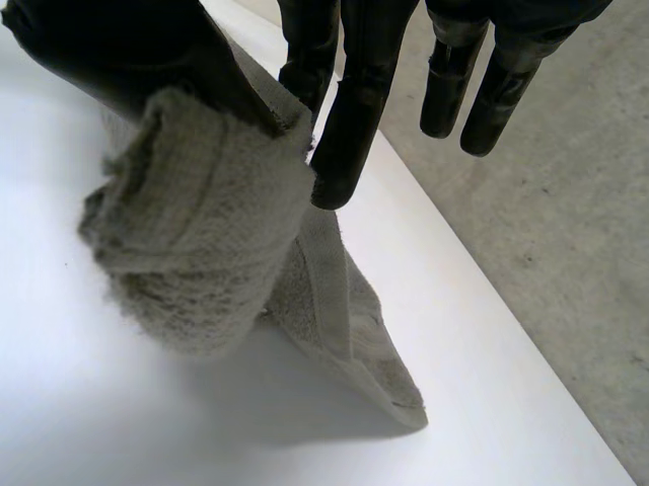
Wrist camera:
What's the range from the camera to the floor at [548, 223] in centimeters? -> 65.8 cm
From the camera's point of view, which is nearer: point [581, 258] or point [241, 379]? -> point [241, 379]
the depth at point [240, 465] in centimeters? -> 23.4 cm
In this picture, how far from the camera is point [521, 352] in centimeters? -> 59.7 cm
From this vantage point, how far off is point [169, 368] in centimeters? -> 24.6 cm
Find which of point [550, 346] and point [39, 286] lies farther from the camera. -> point [550, 346]
